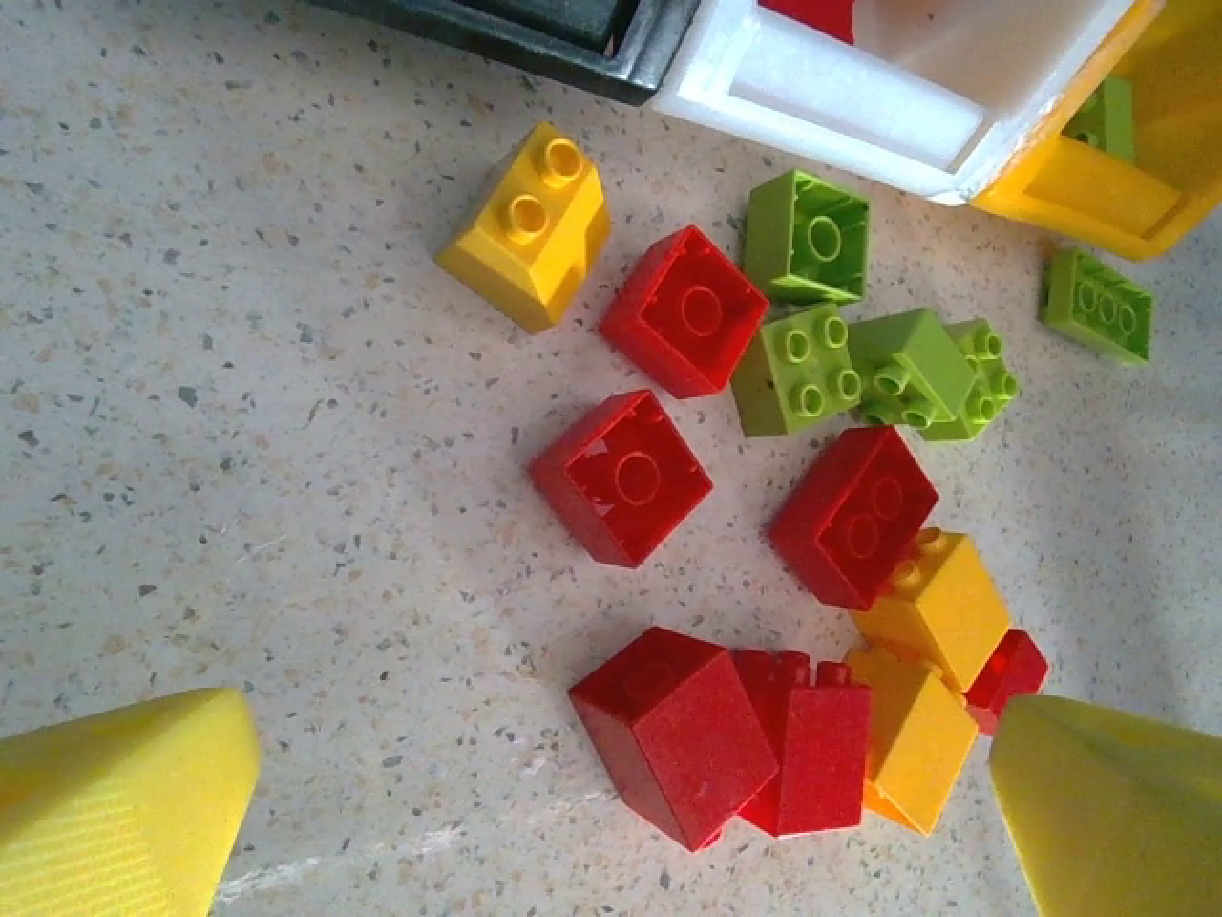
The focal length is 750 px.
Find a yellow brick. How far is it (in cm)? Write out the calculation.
Location: (923, 730)
Edge pixels: (907, 662), (929, 831)
Size in the image = √((929 − 907)² + (831 − 662)²) = 170 px
Real size ≈ 4.8 cm
Depth = focal length × real size ÷ size in the image = 750 × 4.8 ÷ 170 = 21.2 cm
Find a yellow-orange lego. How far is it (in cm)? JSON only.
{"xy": [531, 239], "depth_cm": 16.1}
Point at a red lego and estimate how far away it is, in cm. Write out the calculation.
Location: (684, 316)
Edge pixels: (642, 369), (732, 264)
Size in the image = √((732 − 642)² + (369 − 264)²) = 138 px
Real size ≈ 3.6 cm
Depth = focal length × real size ÷ size in the image = 750 × 3.6 ÷ 138 = 19.6 cm
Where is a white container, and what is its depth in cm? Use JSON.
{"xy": [923, 109], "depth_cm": 20.8}
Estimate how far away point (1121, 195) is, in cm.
26.5
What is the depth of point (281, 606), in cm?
16.0
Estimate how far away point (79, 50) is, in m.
0.145
